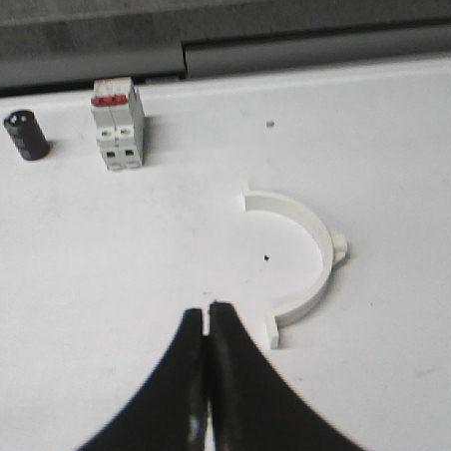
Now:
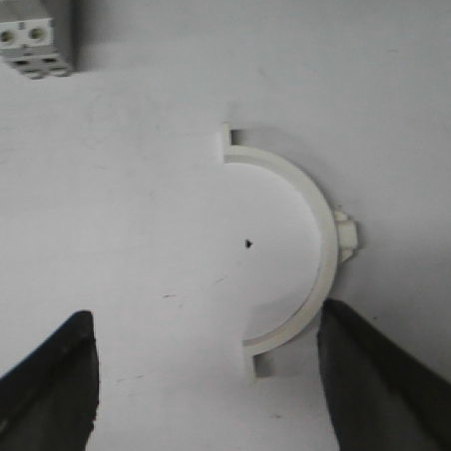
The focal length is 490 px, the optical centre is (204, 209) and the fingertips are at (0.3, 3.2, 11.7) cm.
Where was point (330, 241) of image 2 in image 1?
[327, 247]
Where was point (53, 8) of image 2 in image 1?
[135, 121]
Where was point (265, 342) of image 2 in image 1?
[283, 306]
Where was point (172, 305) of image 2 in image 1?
[208, 299]
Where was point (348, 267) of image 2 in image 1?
[344, 271]
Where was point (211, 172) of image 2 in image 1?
[236, 216]
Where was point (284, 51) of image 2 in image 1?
[283, 151]
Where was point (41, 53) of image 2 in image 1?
[125, 144]
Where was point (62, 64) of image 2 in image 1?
[136, 158]
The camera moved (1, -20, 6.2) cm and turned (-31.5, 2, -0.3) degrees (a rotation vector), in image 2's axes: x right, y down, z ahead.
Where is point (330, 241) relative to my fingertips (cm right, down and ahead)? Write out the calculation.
In image 1: (327, 247)
Lens distortion: small
Corrected for the turn = (327, 247) rotated by (31.5, -2, 0.3) degrees = (323, -40)
Disparity in y = -40 − 241 = -281 px
Pixels from centre = -40 − 209 = -249 px
Depth = (focal length × move down − pixels from centre × move ahead) / disparity = (490 × (-20) − (-249) × 6.2) / (-281) = (-9800 − (-1543.8)) / (-281) = -8256.2 / (-281) = 29.4 cm
Right of the camera = (x − centre x) × depth / focal length = (330 − 204) × 29.4 / 490 = 7.6 cm
Down from the camera = (y − centre y) × depth / focal length = (241 − 209) × 29.4 / 490 = 1.9 cm
Offset = (right, down, depth) − fingertips = (7.6, 1.9, 29.4) − (0.3, 3.2, 11.7) = (7.3, -1.3, 17.7) cm
Between the fingers? no
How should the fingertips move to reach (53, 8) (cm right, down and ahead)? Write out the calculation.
In image 1: (135, 121)
Lens distortion: small
Corrected for the turn = (135, 121) rotated by (31.5, -2, 0.3) degrees = (93, -230)
Disparity in y = -230 − 8 = -238 px
Pixels from centre = -230 − 209 = -439 px
Depth = (focal length × move down − pixels from centre × move ahead) / disparity = (490 × (-20) − (-439) × 6.2) / (-238) = (-9800 − (-2721.8)) / (-238) = -7078.2 / (-238) = 29.7 cm
Right of the camera = (x − centre x) × depth / focal length = (53 − 204) × 29.7 / 490 = -9.2 cm
Down from the camera = (y − centre y) × depth / focal length = (8 − 209) × 29.7 / 490 = -12.2 cm
Offset = (right, down, depth) − fingertips = (-9.2, -12.2, 29.7) − (0.3, 3.2, 11.7) = (-9.5, -15.4, 18.0) cm
Between the fingers? no
